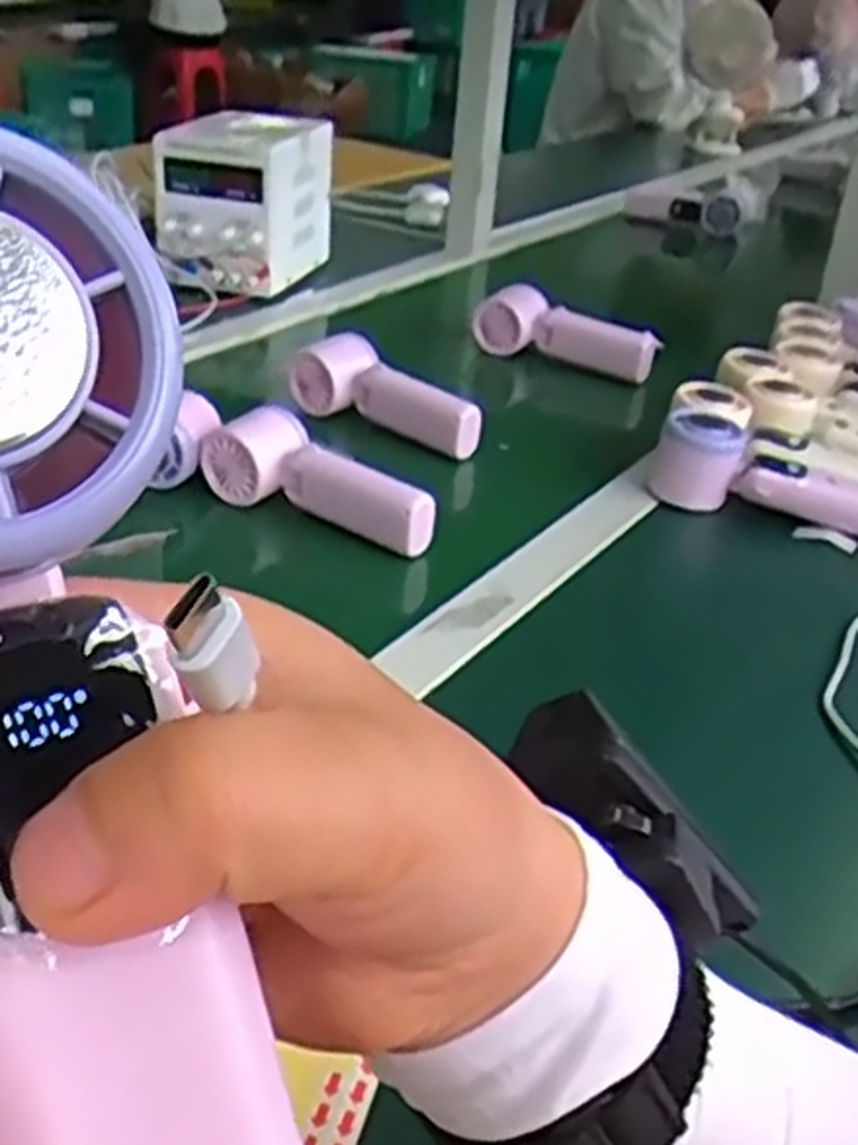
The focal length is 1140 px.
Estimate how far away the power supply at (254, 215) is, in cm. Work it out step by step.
Edge pixels: (249, 111), (250, 297)
Actual size ≈ 20.0 cm
Size in pixels = sqrt((250 - 249)^2 + (297 - 111)^2) = 186 px
Depth = focal length * actual size / size in pixels = 1140 * 20.0 / 186 = 122.6 cm
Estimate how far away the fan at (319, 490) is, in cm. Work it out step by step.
Edge pixels: (203, 440), (436, 510)
Actual size ≈ 16.1 cm
Size in pixels = sqrt((436 - 203)^2 + (510 - 440)^2) = 243 px
Depth = focal length * actual size / size in pixels = 1140 * 16.1 / 243 = 75.5 cm
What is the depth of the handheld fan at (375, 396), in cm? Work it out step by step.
Edge pixels: (291, 361), (481, 420)
Actual size ≈ 15.8 cm
Size in pixels = sqrt((481 - 291)^2 + (420 - 361)^2) = 199 px
Depth = focal length * actual size / size in pixels = 1140 * 15.8 / 199 = 90.5 cm
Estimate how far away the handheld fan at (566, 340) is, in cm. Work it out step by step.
Edge pixels: (473, 311), (659, 349)
Actual size ≈ 17.9 cm
Size in pixels = sqrt((659 - 473)^2 + (349 - 311)^2) = 190 px
Depth = focal length * actual size / size in pixels = 1140 * 17.9 / 190 = 107.4 cm
